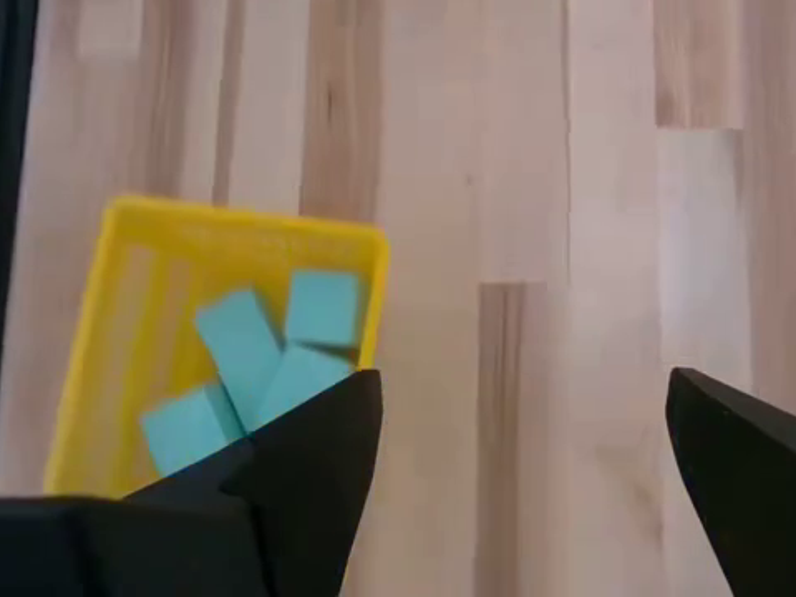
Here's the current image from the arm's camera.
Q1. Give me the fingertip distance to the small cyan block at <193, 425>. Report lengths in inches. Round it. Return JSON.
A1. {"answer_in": 7}

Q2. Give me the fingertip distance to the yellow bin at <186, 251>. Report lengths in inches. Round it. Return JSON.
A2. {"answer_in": 8}

